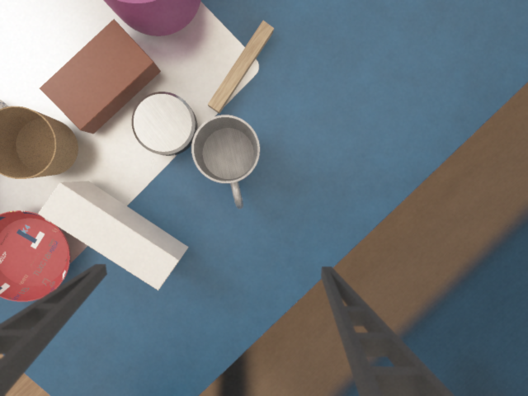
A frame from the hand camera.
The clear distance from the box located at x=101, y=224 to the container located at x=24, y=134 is 0.027 meters.
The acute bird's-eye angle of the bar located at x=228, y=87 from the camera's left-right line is 56 degrees.
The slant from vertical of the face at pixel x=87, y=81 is 90 degrees.
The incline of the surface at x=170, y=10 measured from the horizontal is 88 degrees.
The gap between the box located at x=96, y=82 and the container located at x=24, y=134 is 0.015 meters.
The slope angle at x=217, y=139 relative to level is 0 degrees.
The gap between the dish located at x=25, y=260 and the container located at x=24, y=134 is 0.048 meters.
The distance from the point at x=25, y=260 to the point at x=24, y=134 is 0.179 meters.
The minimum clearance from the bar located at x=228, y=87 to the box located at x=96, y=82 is 0.082 meters.
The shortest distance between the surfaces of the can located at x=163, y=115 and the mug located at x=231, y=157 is 0.012 meters.
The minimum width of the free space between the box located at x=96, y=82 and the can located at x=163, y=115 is 0.021 meters.
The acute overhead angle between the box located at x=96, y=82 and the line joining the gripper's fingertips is 44 degrees.
